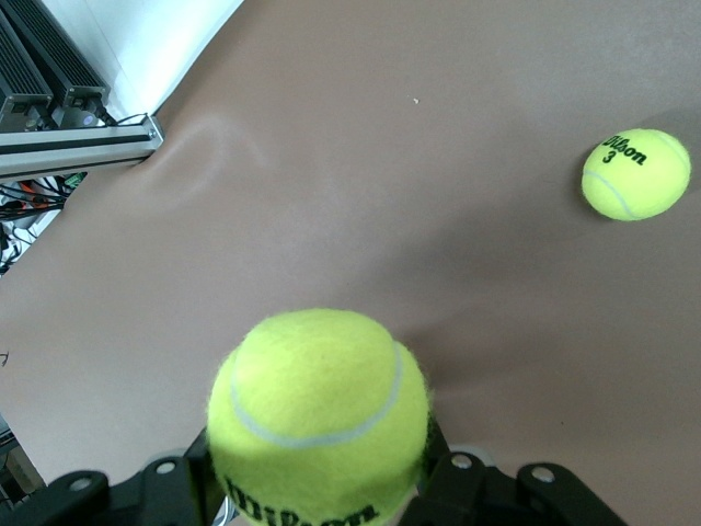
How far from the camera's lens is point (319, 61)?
44.1 centimetres

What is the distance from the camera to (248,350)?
12.9 cm

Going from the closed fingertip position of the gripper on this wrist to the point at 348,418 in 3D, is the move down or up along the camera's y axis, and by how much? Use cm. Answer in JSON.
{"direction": "up", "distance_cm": 1.9}

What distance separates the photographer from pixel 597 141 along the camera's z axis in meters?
0.351

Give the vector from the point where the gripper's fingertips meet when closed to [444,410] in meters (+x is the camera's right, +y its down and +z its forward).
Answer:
(0.121, 0.116, 0.345)

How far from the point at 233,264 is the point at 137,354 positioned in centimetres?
35.0

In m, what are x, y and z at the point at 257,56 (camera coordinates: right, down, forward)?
(-0.107, -0.234, 0.473)

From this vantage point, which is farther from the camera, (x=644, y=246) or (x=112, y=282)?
(x=112, y=282)

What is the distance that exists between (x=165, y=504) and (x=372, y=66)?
0.414 metres

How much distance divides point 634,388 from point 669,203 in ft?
0.633

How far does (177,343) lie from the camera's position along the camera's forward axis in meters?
0.719

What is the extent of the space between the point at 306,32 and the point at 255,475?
44.4 cm

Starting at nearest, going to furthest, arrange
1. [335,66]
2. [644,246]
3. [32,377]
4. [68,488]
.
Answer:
[68,488] → [644,246] → [335,66] → [32,377]

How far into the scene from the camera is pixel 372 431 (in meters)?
0.113

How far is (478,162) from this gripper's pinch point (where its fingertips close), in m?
0.312

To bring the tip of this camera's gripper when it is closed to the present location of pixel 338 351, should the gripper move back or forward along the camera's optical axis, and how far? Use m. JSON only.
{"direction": "back", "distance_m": 0.040}

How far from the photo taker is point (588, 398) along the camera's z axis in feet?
1.389

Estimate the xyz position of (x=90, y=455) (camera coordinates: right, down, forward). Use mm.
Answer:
(-656, 476, 1048)

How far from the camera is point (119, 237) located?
27.56 inches

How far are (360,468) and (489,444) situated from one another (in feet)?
1.460

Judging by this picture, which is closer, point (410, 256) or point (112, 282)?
point (410, 256)

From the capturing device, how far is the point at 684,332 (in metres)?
0.366

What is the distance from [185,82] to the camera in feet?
1.748

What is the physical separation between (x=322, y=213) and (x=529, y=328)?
0.849ft

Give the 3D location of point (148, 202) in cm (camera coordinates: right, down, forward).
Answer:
(-30.9, -9.5, 63.7)

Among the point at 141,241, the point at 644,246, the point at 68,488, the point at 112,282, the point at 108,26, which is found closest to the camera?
the point at 68,488

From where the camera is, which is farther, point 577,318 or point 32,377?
point 32,377
